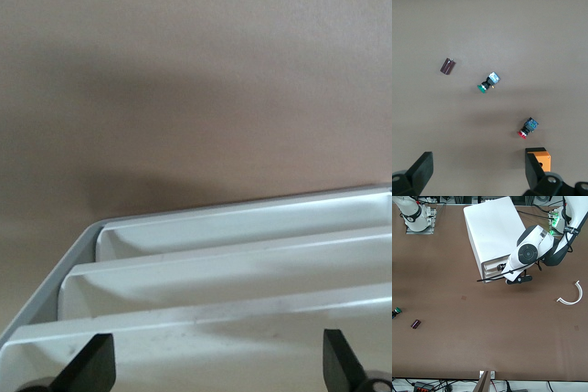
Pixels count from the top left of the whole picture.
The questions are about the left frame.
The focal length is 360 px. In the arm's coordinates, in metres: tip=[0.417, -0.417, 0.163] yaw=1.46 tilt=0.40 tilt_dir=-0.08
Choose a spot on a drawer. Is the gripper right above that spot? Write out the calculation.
Drawer: pixel (250, 326)
Spot straight below the gripper: (221, 318)
Gap right in the image ≈ 0.013 m
Gap up in the image ≈ -0.004 m
Image right, in the arm's axes = (cos(yaw), sin(yaw)) = (cos(1.46), sin(1.46)) = (0.111, 0.994)
Image up, in the arm's axes = (-sin(yaw), cos(yaw)) = (-0.994, 0.111)
Move = gap right · image right + gap up · image up = 0.013 · (0.111, 0.994) + (-0.004) · (-0.994, 0.111) = (0.005, 0.012) m
Target = tip + move = (0.417, -0.417) + (0.005, 0.012) = (0.422, -0.405) m
Distance to move = √(0.005² + 0.012²) = 0.013 m
Lined up (within 0.02 m)? 0.013 < 0.02, so yes
